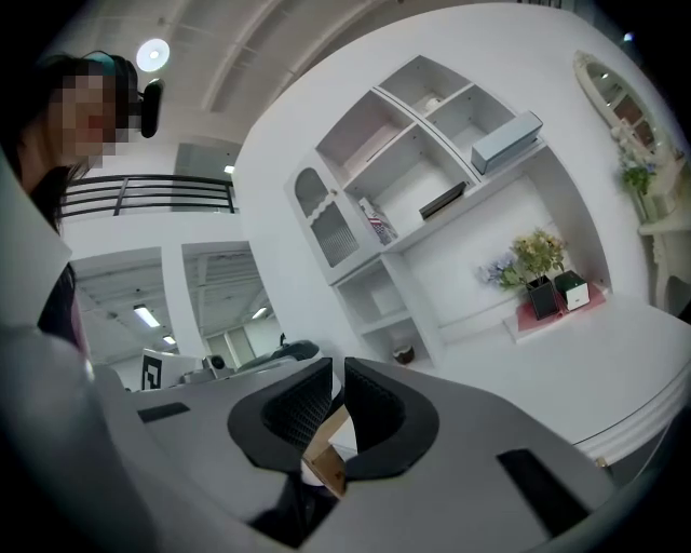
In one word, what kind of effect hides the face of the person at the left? Pixelated
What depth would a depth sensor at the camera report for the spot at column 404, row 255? 782 mm
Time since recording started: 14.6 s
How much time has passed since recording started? 14.6 s
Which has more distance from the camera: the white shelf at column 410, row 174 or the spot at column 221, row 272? the spot at column 221, row 272
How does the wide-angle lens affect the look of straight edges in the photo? They look curved
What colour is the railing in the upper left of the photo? Black
